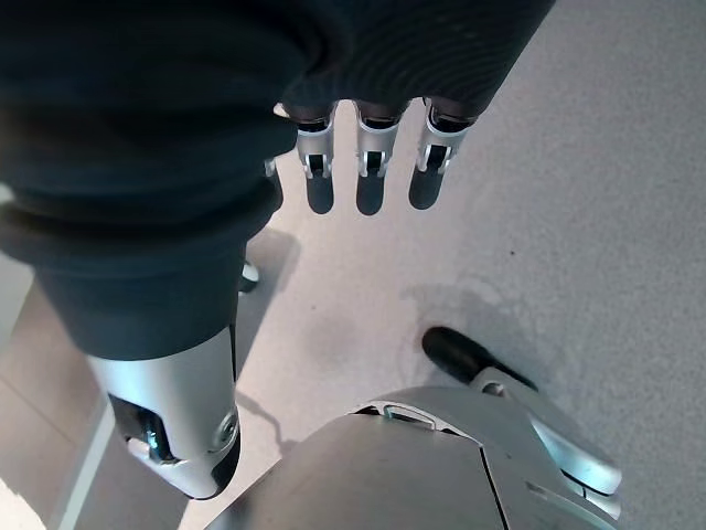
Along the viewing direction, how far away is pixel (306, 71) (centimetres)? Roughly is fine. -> 7 cm
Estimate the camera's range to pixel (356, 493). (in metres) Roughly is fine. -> 0.12 m
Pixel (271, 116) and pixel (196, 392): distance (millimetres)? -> 73 mm
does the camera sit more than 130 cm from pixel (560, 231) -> no
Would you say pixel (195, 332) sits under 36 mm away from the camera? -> no
